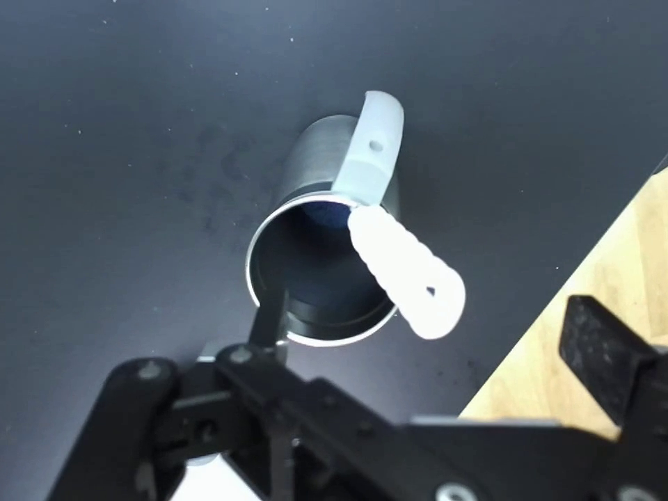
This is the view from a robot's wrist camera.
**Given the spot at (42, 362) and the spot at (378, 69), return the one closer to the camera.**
the spot at (378, 69)

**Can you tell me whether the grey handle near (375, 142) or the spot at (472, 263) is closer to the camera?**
the grey handle near (375, 142)

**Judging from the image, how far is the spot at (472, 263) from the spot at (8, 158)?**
18.0 inches

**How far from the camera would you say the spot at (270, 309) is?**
5.5 inches

